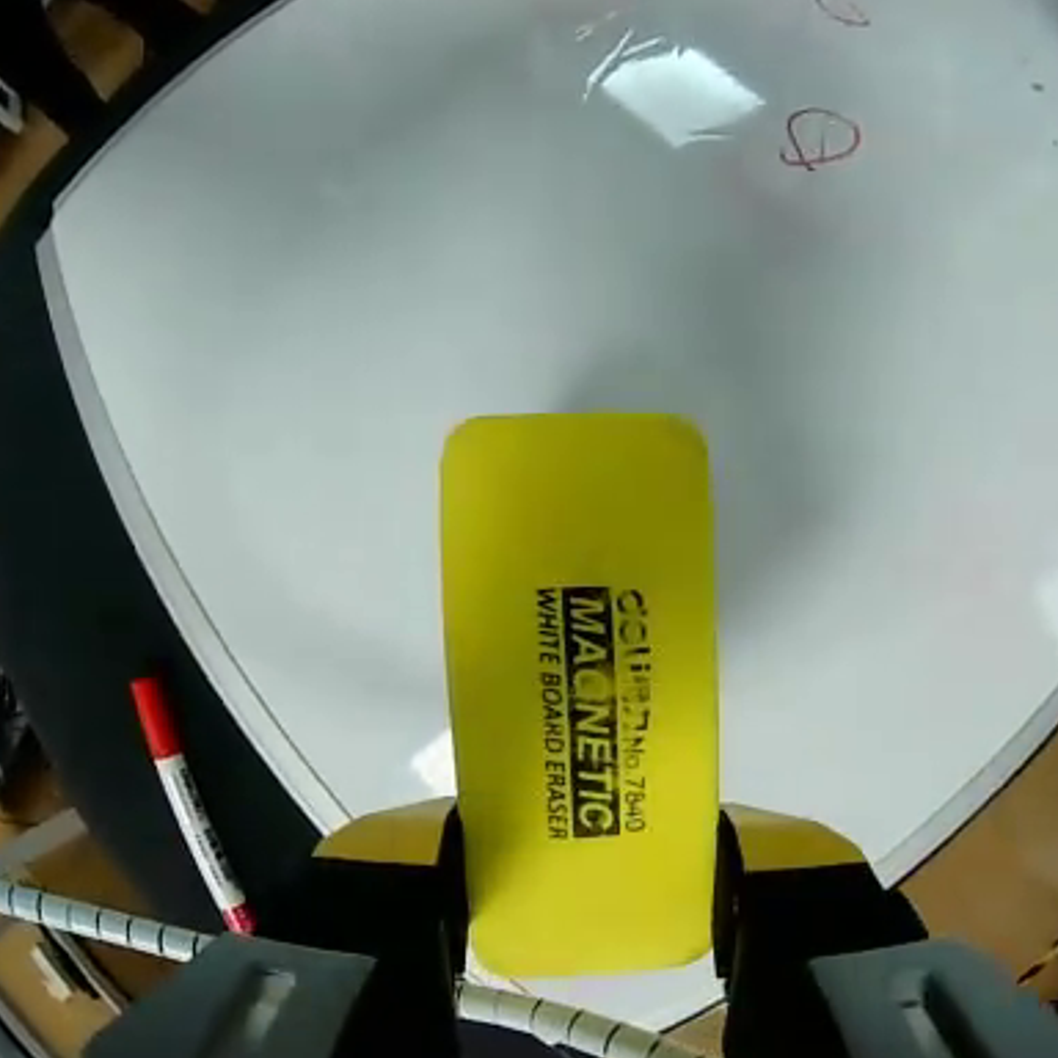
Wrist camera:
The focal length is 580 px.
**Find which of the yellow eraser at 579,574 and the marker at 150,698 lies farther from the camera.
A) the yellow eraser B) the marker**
B

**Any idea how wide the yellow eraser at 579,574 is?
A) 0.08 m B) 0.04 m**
B

